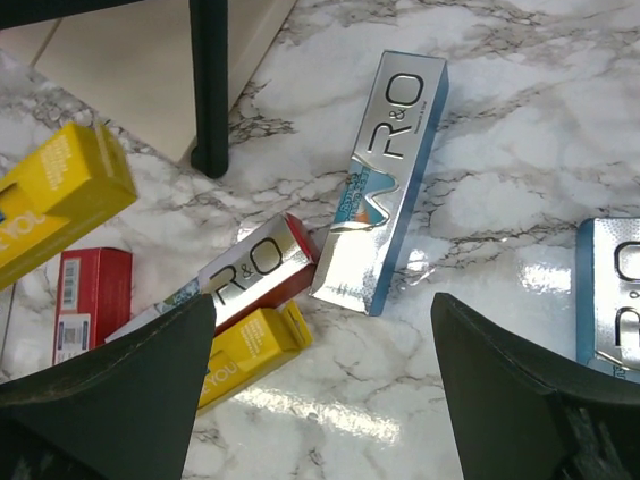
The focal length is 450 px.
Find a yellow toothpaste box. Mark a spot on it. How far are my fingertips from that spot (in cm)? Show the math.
Where the fingertips would meet: at (320, 305), depth ≈ 14.9 cm
Yellow toothpaste box: at (72, 184), depth ≈ 21.5 cm
Forward = object depth - fingertip depth = 21.5 - 14.9 = 6.6 cm
Right of the fingertips ≈ -12.4 cm
Down from the fingertips ≈ -5.0 cm
Straight-line distance = sqrt(forward^2 + right^2 + down^2) = sqrt(6.6^2 + (-12.4)^2 + (-5.0)^2) = 14.9 cm
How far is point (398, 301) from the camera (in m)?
0.33
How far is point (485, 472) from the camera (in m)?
0.10
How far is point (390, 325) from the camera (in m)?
0.33
